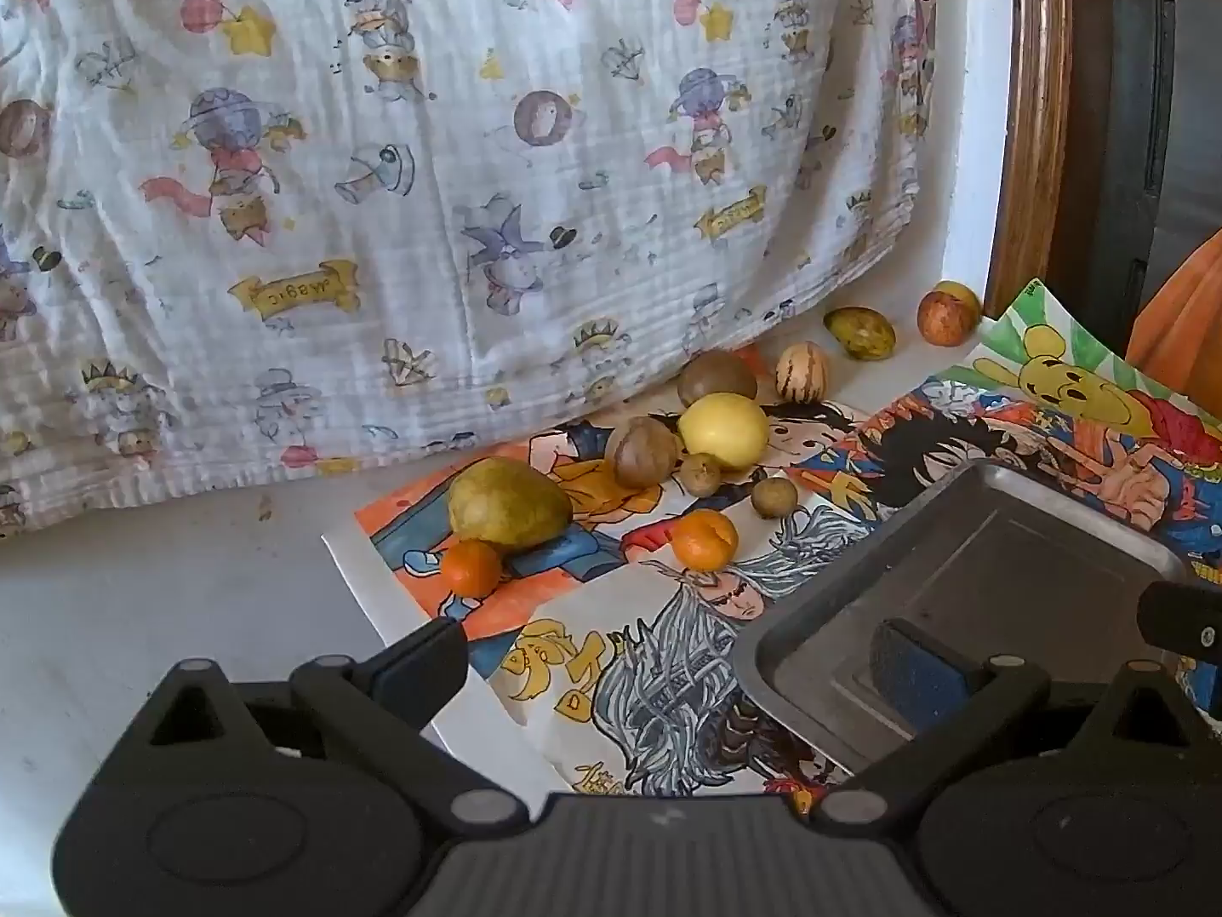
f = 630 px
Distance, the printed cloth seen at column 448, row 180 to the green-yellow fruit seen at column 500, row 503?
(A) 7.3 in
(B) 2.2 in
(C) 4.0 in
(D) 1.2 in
A
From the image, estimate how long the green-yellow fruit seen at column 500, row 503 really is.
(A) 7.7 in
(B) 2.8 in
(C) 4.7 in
B
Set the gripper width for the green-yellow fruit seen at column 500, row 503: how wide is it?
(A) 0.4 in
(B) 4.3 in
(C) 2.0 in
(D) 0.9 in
C
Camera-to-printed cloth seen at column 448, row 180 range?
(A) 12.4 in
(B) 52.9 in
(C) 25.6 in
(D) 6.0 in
A
